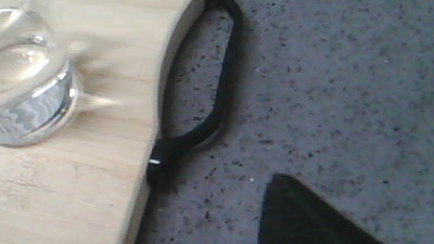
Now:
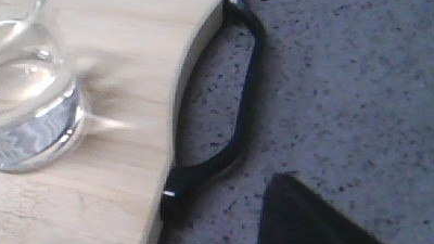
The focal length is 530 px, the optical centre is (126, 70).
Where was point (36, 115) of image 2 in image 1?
[33, 95]
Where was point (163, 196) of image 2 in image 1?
[149, 164]
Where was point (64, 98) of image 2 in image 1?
[58, 79]
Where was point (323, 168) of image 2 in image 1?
[295, 137]
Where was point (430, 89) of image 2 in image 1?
[392, 64]
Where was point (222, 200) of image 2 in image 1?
[204, 167]
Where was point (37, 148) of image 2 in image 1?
[35, 124]
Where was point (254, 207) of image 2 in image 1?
[232, 173]
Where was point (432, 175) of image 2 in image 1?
[392, 140]
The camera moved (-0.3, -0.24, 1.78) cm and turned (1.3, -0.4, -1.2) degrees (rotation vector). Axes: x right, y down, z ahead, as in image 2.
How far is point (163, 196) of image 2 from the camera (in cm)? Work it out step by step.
Match in image 1: (149, 164)
Lens distortion: small
Without the rotation = (149, 164) rotated by (-1.3, 0.4, 1.2) degrees = (151, 177)
Parallax in y = 177 - 196 = -19 px
Pixels from centre = 177 - 70 = 107 px
Depth = (focal length * move down - pixels from centre * move ahead) / parallax = (530 * (-0.24) - 107 * 1.78) / (-19) = (-127.2 - 190.46) / (-19) = -317.66 / (-19) = 16.7 cm
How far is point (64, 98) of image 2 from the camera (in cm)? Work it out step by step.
Match in image 1: (58, 79)
Lens distortion: small
Without the rotation = (58, 79) rotated by (-1.3, 0.4, 1.2) degrees = (61, 90)
Parallax in y = 90 - 98 = -8 px, too small to triangulate
Estimated depth: about 17.9 cm
